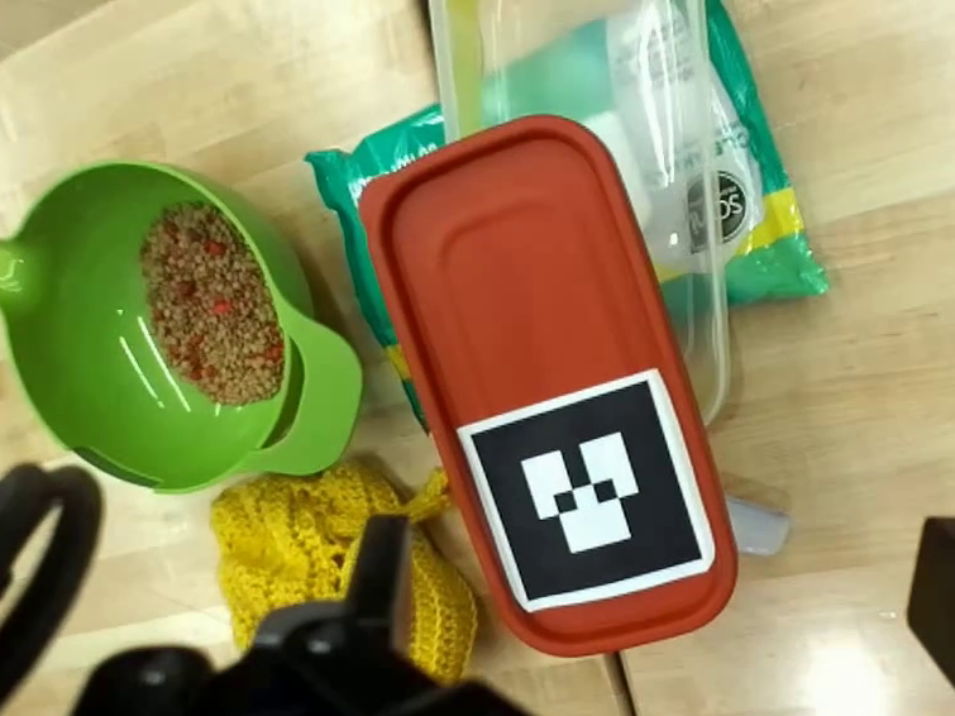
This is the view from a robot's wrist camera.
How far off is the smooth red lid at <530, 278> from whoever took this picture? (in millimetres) ~402 mm
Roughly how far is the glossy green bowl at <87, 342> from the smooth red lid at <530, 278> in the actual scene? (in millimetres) ~327 mm
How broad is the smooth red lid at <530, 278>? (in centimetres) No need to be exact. ~11 cm
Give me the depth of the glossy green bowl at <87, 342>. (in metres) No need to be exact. ~0.58 m
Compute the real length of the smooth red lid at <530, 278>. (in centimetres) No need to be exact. ~23 cm
